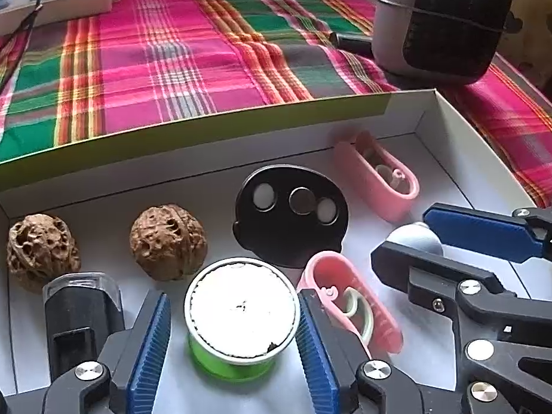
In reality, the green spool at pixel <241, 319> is 33 mm wide.
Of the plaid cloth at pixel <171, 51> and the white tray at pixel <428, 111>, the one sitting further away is the plaid cloth.
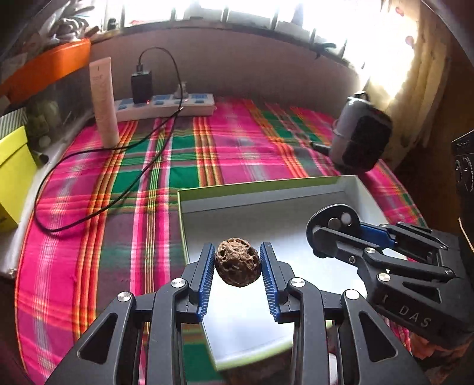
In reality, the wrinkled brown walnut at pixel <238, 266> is 27 mm wide.
